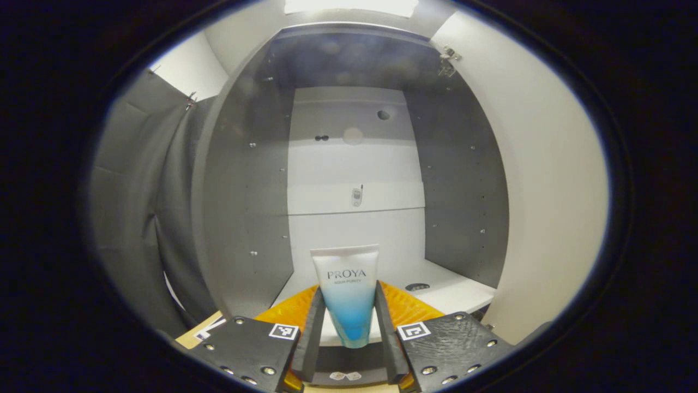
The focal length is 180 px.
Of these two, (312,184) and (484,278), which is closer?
(484,278)

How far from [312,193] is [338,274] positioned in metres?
0.334

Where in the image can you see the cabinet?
(245, 207)

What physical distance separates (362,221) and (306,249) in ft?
0.538

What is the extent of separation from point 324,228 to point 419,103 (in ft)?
1.574

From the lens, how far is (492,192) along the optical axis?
0.702 feet

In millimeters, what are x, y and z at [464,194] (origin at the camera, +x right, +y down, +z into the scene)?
(232, -11, 290)

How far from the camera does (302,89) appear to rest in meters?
0.438

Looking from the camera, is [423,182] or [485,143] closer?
[485,143]

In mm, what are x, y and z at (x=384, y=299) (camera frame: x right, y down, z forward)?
(26, 80, 102)

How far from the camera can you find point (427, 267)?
0.364 m

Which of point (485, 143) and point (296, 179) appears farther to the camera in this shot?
point (296, 179)

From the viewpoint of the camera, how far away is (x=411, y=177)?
470mm

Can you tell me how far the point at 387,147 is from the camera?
0.470 meters

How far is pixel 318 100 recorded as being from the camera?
0.448 metres

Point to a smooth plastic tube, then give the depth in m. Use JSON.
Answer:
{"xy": [347, 295], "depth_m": 0.109}

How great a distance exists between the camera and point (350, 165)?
449 mm

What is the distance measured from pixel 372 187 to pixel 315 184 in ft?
0.486

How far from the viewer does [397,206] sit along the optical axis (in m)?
0.455
